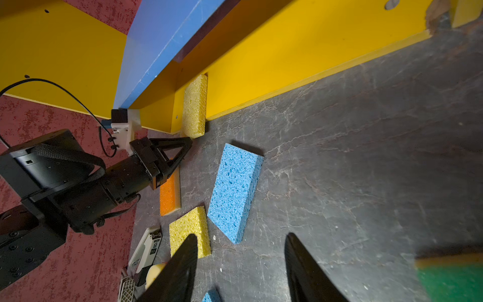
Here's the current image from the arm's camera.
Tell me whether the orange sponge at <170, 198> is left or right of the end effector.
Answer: left
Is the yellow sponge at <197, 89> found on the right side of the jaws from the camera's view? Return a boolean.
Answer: False
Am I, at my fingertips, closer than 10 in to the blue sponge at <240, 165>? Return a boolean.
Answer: True
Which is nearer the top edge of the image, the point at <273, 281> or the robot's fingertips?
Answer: The robot's fingertips
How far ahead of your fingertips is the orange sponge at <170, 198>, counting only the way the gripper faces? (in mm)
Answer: 231
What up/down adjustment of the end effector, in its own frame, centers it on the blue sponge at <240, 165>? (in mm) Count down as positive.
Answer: 44
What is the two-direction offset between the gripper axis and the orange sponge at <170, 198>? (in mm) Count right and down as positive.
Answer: [-155, 179]
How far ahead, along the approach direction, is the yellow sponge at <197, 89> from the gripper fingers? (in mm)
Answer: 305
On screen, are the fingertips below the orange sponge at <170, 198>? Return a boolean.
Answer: True
